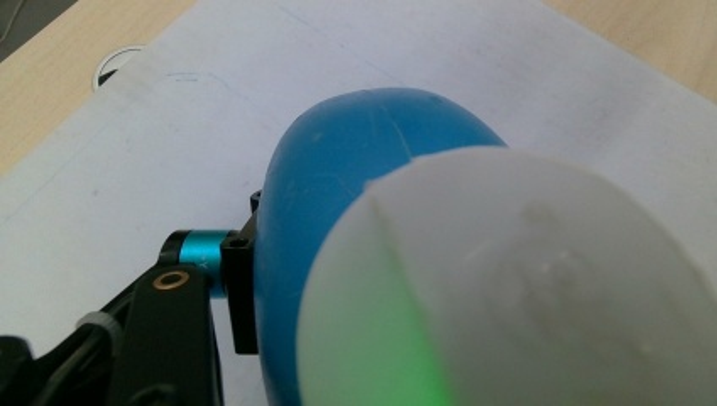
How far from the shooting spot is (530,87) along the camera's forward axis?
25.0cm

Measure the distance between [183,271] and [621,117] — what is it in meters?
0.281

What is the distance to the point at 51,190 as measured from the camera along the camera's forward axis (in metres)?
0.222

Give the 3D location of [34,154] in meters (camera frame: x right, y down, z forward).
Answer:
(-0.202, -0.030, 0.227)

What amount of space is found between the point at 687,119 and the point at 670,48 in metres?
0.078

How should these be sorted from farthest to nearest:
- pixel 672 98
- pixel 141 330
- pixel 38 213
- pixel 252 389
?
1. pixel 672 98
2. pixel 38 213
3. pixel 252 389
4. pixel 141 330

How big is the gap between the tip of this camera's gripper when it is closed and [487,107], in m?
0.168

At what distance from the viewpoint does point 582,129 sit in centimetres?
24.2

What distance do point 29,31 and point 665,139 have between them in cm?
46.2

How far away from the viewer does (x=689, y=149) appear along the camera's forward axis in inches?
9.46

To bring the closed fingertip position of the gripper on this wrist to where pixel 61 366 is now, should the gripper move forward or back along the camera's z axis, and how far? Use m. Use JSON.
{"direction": "back", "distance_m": 0.050}

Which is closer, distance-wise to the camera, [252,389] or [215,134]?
[252,389]

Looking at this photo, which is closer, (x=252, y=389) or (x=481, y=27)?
(x=252, y=389)

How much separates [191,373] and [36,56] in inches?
12.90

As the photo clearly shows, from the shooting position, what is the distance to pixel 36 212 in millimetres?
218

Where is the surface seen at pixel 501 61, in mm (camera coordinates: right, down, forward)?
(99, -98, 255)

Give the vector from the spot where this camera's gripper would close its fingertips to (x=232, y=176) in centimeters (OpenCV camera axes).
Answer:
(-8.8, -2.4, 11.3)

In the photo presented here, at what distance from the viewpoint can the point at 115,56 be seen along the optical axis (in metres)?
0.269

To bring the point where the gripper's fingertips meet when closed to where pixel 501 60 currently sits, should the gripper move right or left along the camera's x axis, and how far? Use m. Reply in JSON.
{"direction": "right", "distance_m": 0.090}

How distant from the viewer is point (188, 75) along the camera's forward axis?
0.245 meters

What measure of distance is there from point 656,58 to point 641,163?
108 millimetres

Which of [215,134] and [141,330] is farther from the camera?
[215,134]

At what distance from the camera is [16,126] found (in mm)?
250

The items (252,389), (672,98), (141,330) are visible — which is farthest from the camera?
(672,98)

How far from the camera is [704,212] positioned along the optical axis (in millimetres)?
229

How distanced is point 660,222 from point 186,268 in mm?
267

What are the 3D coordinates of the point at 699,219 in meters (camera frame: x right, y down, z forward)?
(0.213, 0.010, 0.228)
